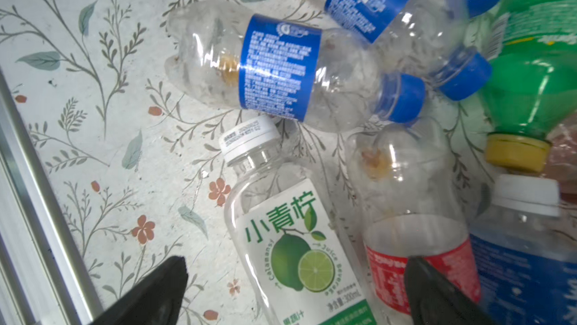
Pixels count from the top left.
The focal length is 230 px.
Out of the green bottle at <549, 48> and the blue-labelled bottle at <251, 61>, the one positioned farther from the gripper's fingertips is the green bottle.
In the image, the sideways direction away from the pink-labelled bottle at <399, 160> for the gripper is left.
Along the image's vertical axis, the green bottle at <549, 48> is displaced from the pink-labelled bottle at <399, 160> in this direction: up.
